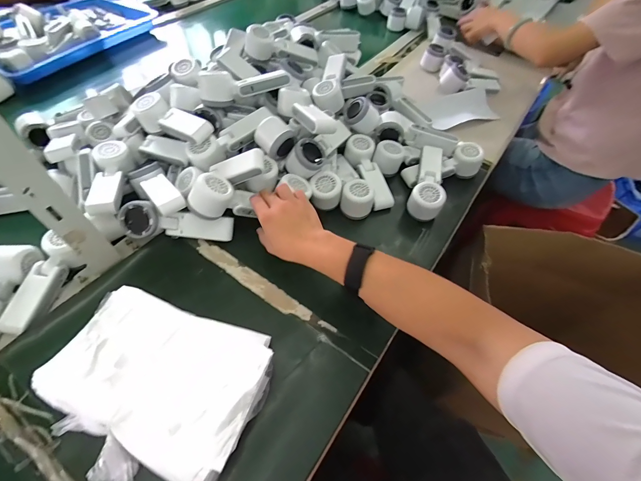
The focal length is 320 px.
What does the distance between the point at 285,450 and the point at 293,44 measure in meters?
0.80

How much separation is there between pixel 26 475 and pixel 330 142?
614 millimetres

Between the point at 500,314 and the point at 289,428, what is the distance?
28.1 cm

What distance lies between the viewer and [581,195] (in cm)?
90.5

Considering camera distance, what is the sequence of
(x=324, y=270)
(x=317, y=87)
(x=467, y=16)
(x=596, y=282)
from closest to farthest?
1. (x=324, y=270)
2. (x=317, y=87)
3. (x=596, y=282)
4. (x=467, y=16)

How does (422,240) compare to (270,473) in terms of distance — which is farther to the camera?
(422,240)

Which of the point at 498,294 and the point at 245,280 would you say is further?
the point at 498,294

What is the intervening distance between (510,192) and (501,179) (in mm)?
55

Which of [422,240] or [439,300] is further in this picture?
[422,240]

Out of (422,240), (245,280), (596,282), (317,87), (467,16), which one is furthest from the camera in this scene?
(467,16)

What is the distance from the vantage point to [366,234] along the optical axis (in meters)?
0.57

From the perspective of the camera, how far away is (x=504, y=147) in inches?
30.92

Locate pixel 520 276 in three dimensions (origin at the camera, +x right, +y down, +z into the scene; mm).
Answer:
(618, 113, 990)

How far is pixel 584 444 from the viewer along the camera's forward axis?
0.760ft

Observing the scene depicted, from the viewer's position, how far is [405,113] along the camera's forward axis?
30.33 inches

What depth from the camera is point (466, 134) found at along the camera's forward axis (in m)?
0.84

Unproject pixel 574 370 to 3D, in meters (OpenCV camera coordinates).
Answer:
(0.206, 0.105, 0.259)

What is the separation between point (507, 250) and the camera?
926 mm

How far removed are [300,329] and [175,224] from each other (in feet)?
0.87

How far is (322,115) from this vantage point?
523mm

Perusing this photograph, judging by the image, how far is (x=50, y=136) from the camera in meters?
0.61

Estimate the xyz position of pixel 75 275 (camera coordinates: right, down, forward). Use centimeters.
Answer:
(-38.6, 5.6, 49.6)

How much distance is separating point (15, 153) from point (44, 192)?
5.0 cm
